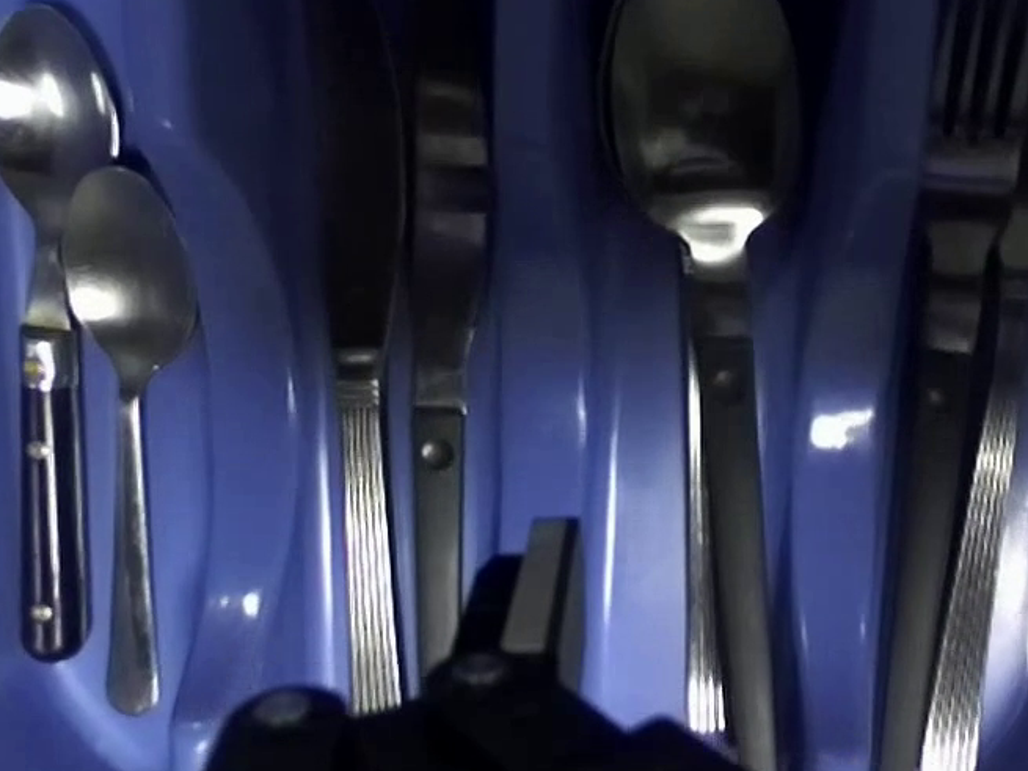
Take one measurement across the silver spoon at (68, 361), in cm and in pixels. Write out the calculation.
Actual size ≈ 14.2 cm
Endpoints: (39, 4), (90, 623)
Size in the image = sqrt((90 - 39)^2 + (623 - 4)^2) = 621 px
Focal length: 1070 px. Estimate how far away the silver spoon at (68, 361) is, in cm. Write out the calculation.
Depth = focal length * actual size / size in the image = 1070 * 14.2 / 621 = 24.5 cm
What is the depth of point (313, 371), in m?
0.246
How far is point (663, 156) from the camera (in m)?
0.222
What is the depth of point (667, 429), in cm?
24.8
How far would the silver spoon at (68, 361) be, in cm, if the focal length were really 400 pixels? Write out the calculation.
Depth = focal length * actual size / size in the image = 400 * 14.2 / 621 = 9.1 cm
